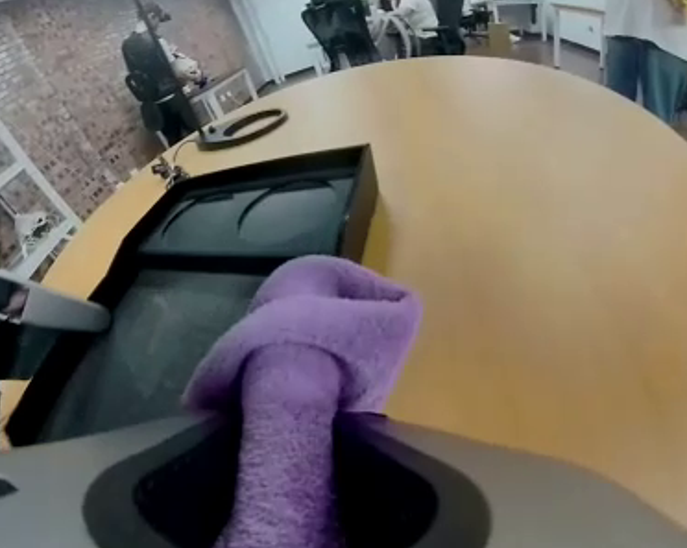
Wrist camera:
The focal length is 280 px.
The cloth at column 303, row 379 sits 8.6 centimetres from the camera.
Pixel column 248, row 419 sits 8.4 centimetres from the camera.
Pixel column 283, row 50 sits 392.8 centimetres from the camera.
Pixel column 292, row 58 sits 402.1 centimetres from the camera.
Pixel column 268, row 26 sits 361.5 centimetres from the camera.
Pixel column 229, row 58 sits 343.8 centimetres from the camera.
